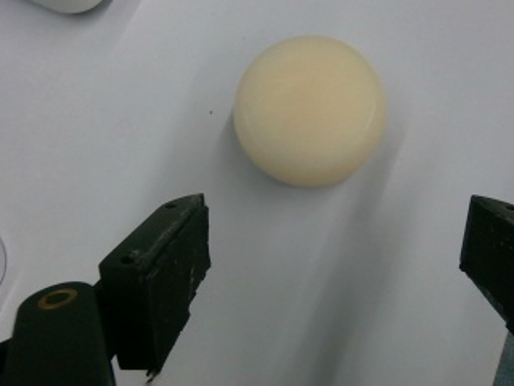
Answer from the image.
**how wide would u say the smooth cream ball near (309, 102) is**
66 mm

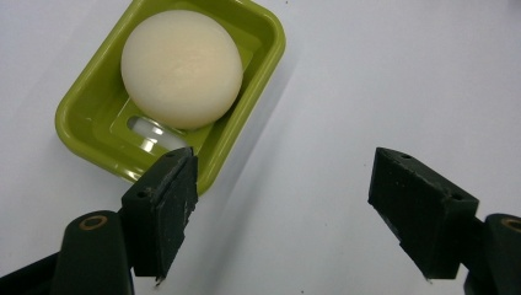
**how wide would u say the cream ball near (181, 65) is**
64 mm

